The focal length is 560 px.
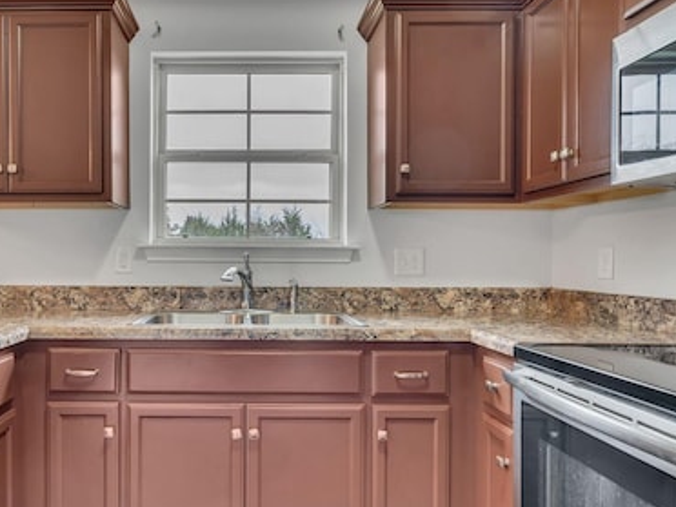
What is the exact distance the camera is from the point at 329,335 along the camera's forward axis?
1.91m

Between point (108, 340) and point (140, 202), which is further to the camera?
point (140, 202)

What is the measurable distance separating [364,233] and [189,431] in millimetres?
1210

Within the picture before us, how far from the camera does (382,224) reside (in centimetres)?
264

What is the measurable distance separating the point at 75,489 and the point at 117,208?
3.77ft

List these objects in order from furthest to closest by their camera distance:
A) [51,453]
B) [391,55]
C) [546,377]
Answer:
[391,55] > [51,453] > [546,377]

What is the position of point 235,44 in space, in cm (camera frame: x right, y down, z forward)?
(-49, -97, 258)

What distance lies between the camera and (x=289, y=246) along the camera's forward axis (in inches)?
101

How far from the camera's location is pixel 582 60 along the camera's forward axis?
1.95m

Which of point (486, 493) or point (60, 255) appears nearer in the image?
point (486, 493)

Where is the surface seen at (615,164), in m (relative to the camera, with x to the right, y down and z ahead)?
(0.71, -0.23, 1.61)

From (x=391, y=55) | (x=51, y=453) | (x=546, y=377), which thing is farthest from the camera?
(x=391, y=55)

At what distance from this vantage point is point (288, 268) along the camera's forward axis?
2.56m

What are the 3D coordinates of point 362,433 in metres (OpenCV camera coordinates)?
(0.07, 0.62, 1.96)

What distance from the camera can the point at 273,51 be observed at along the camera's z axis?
8.56 feet

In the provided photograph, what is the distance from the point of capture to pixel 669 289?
2036 millimetres

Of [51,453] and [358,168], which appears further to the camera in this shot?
[358,168]

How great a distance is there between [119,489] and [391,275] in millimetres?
1460

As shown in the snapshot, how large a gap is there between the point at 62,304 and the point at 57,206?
44 centimetres

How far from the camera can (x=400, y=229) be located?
2.65 meters

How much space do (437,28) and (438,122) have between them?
366 millimetres

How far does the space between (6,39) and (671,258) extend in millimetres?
2514

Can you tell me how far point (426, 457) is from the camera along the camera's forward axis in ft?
6.53
